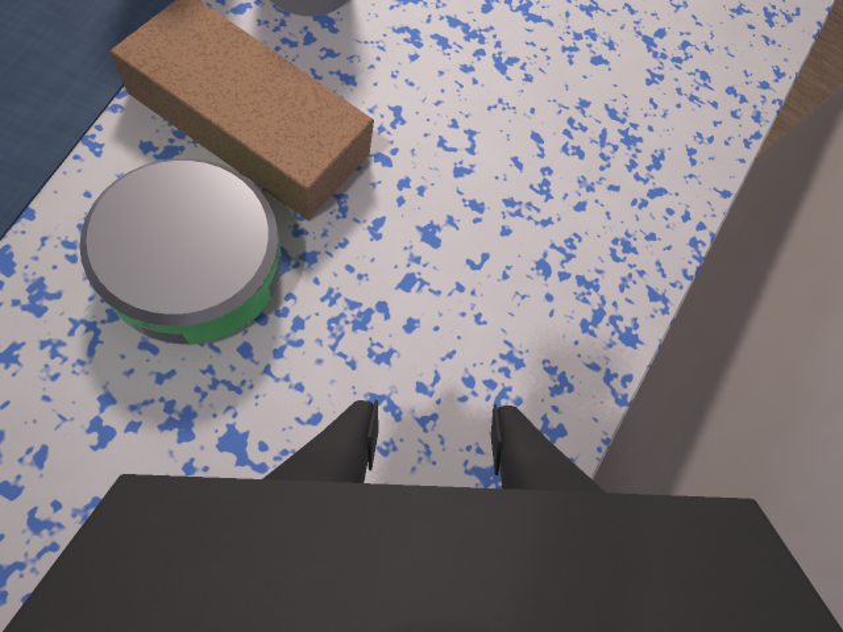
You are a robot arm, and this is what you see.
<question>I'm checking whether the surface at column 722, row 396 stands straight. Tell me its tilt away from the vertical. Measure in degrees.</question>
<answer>0</answer>
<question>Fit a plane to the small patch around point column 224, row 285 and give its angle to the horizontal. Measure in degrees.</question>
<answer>0</answer>
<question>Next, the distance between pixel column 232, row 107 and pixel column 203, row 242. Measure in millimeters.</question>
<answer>77</answer>
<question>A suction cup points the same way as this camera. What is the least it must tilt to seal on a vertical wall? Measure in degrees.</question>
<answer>68</answer>
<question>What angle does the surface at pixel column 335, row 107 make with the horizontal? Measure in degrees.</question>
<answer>0</answer>
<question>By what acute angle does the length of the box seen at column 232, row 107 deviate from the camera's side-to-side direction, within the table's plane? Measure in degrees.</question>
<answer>34</answer>
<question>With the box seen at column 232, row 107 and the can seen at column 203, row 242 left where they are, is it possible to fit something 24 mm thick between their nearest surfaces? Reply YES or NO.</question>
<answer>NO.</answer>
